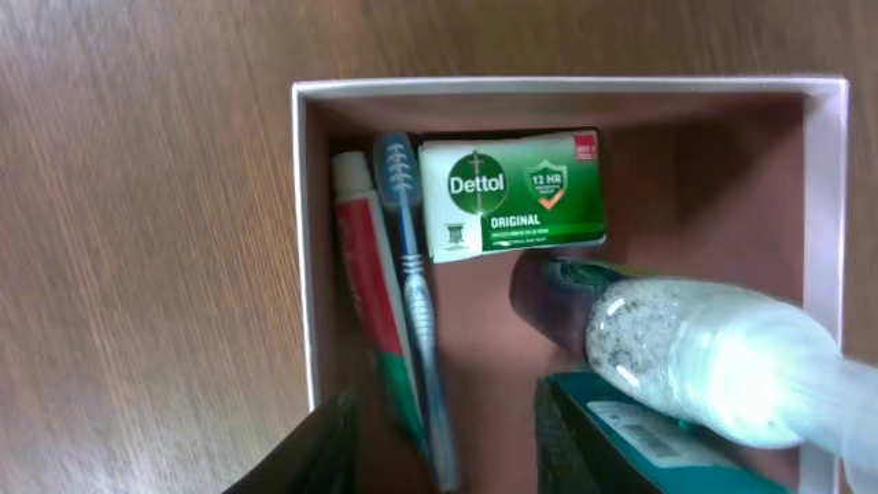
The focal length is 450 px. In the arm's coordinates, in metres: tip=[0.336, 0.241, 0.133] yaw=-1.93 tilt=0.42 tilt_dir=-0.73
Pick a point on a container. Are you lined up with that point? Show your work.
Container: pixel (723, 151)
Where the gripper would land: (395, 307)
Error right in the image ≈ 0.146 m
Error up in the image ≈ 0.074 m
Image right, in the arm's axes = (cos(yaw), sin(yaw)) = (cos(-1.93), sin(-1.93)) = (-0.352, -0.936)
Image up, in the arm's axes = (-sin(yaw), cos(yaw)) = (0.936, -0.352)
Move = error right × image right + error up × image up = 0.146 × (-0.352, -0.936) + 0.074 × (0.936, -0.352) = (0.018, -0.163) m
Target = tip + move = (0.336, 0.241) + (0.018, -0.163) = (0.354, 0.078) m
Length of the move = √(0.018² + (-0.163)²) = 0.164 m
Lined up (within 0.02 m)? 0.164 ≥ 0.02, so no
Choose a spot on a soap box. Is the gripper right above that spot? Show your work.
Soap box: pixel (513, 198)
Where the gripper would land: (395, 307)
Error right in the image ≈ 0.054 m
Error up in the image ≈ 0.053 m
Image right, in the arm's axes = (cos(yaw), sin(yaw)) = (cos(-1.93), sin(-1.93)) = (-0.352, -0.936)
Image up, in the arm's axes = (-sin(yaw), cos(yaw)) = (0.936, -0.352)
Move = error right × image right + error up × image up = 0.054 × (-0.352, -0.936) + 0.053 × (0.936, -0.352) = (0.031, -0.069) m
Target = tip + move = (0.336, 0.241) + (0.031, -0.069) = (0.367, 0.172) m
Length of the move = √(0.031² + (-0.069)²) = 0.076 m
Lined up (within 0.02 m)? 0.076 ≥ 0.02, so no
